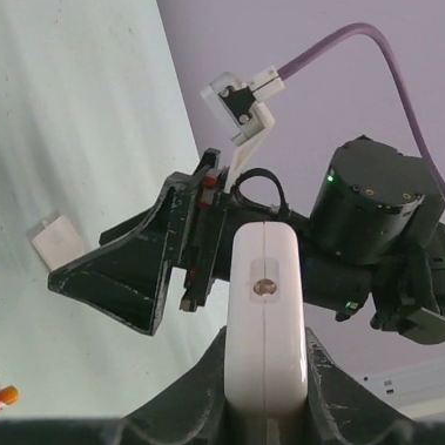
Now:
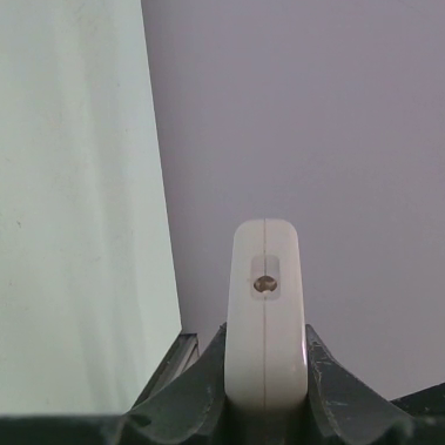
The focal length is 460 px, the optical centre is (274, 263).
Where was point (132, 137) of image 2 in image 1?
[179, 163]
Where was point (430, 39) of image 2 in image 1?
[418, 37]
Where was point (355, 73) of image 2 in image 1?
[359, 80]
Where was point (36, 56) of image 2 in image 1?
[102, 102]
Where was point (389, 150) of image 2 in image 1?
[402, 139]
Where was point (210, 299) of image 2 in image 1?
hidden
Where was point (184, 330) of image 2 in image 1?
hidden
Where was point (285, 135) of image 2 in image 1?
[309, 145]
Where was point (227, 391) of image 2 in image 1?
on the gripper
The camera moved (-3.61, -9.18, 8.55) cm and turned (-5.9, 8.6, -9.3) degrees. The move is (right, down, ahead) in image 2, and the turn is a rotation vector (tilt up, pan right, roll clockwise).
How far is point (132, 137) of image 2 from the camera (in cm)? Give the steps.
Match in image 1: (179, 163)
Lens distortion: small
Corrected for the turn = (179, 163) rotated by (5.9, -8.6, 9.3) degrees = (123, 86)
Shift in y = 86 - 137 = -51 px
Pixels from centre = 86 - 263 = -177 px
Depth = (focal length * move down - pixels from centre * move ahead) / shift = (460 * (-9.18) - (-177) * 8.55) / (-51) = (-4222.8 - (-1513.35)) / (-51) = -2709.45 / (-51) = 53.1 cm
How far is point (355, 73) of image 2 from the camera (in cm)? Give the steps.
Match in image 1: (359, 80)
Lens distortion: small
Corrected for the turn = (359, 80) rotated by (5.9, -8.6, 9.3) degrees = (324, 39)
Shift in y = 39 - 73 = -34 px
Pixels from centre = 39 - 263 = -224 px
Depth = (focal length * move down - pixels from centre * move ahead) / shift = (460 * (-9.18) - (-224) * 8.55) / (-34) = (-4222.8 - (-1915.2)) / (-34) = -2307.6 / (-34) = 67.9 cm
